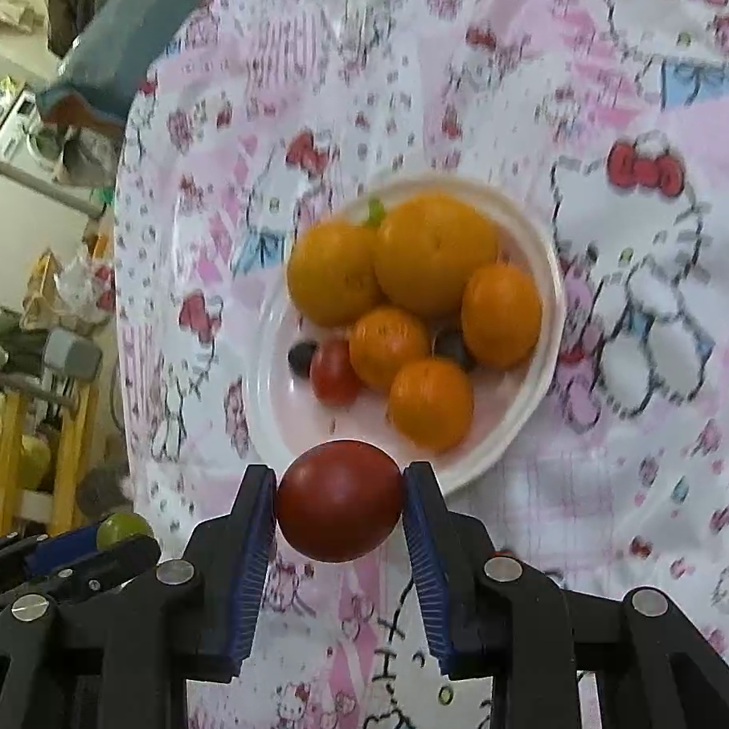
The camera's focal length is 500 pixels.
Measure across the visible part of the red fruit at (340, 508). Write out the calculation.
Actual size ≈ 3.1 cm
Endpoints: (340, 440), (340, 563)
Size in pixels = 563 - 440 = 123 px
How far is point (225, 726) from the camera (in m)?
0.241
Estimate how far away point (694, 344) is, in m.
0.160
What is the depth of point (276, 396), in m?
0.306
